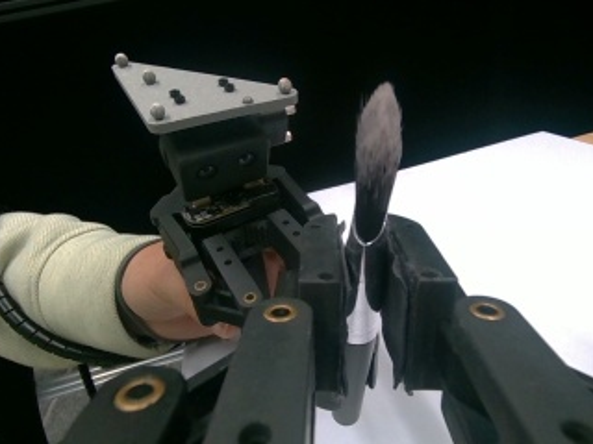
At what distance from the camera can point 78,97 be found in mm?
767

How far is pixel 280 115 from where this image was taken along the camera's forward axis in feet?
0.663

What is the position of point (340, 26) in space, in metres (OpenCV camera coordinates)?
(0.089, -0.397, 0.811)

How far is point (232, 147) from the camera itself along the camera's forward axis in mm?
190

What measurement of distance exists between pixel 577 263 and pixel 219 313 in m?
0.270

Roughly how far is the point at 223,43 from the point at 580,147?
2.071ft

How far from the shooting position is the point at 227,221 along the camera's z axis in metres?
0.198

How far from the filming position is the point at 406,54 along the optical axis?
34.04 inches

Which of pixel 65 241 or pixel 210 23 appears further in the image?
pixel 210 23

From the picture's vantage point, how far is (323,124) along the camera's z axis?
871 mm

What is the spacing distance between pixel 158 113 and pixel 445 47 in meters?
0.893

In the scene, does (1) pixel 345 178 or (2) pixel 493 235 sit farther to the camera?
(1) pixel 345 178

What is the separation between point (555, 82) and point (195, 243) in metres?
1.181

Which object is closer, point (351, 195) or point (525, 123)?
point (351, 195)

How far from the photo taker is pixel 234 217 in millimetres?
199

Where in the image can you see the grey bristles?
(378, 130)

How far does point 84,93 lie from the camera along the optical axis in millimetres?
768

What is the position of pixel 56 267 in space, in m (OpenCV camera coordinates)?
(-0.170, 0.032, 0.297)
